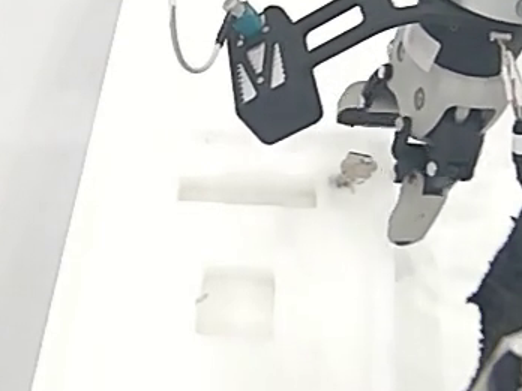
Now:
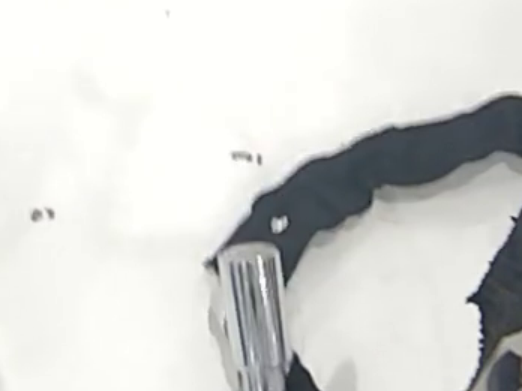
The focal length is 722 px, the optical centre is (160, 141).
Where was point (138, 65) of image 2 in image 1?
out of view
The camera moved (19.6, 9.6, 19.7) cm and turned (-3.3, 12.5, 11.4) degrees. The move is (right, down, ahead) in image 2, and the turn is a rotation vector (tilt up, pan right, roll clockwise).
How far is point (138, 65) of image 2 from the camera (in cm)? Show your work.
Match in image 1: out of view, so can't triangulate
Estimated depth ≈ 30.3 cm
